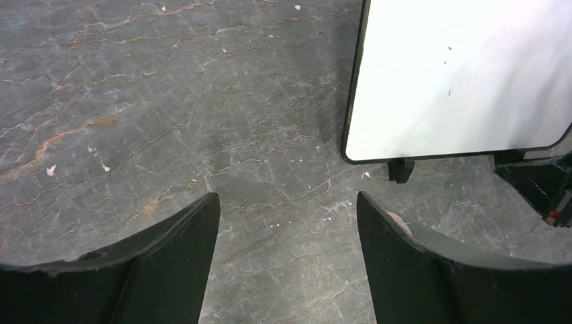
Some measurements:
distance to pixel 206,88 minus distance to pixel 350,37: -5.2 centimetres.
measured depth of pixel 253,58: 34.1 centimetres.
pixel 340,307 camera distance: 32.6 centimetres.
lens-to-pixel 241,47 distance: 33.9 centimetres.
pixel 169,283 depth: 9.1 centimetres.
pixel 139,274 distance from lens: 7.5 centimetres.
